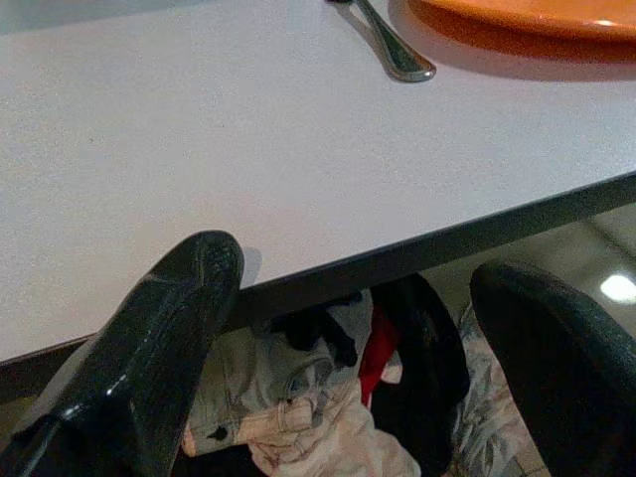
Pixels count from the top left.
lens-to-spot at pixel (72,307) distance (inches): 4.3
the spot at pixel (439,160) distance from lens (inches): 5.9
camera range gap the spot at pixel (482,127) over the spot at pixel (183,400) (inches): 3.6
